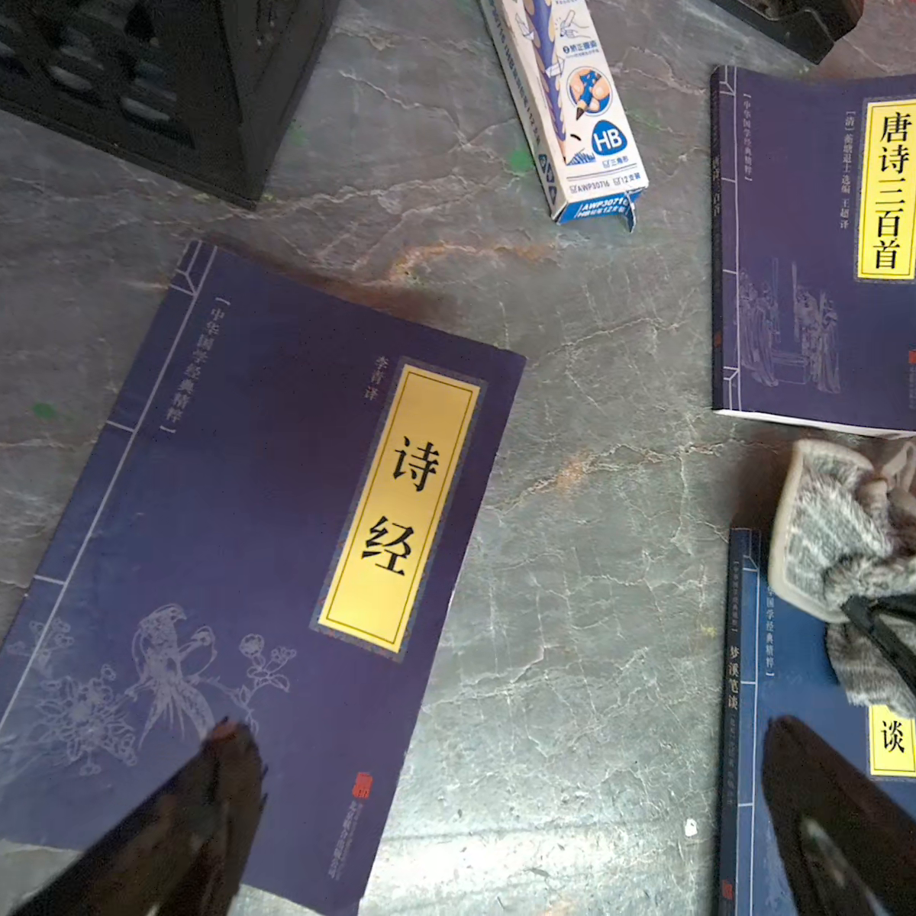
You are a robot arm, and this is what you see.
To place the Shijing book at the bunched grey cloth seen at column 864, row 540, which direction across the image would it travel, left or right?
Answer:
right
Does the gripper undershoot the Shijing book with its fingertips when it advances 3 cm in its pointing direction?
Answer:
yes
